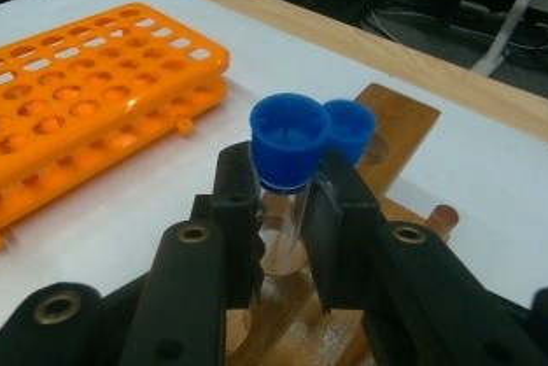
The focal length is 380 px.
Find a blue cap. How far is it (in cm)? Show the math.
Position in the image: (289, 118)
Endpoints: (290, 93), (290, 193)
Apparent size = 193 - 93 = 100 px
Actual size ≈ 2.1 cm
Depth = focal length × actual size / apparent size = 380 × 2.1 / 100 = 8.0 cm
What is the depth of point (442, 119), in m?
0.30
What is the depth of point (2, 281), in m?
0.20
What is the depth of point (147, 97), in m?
0.24
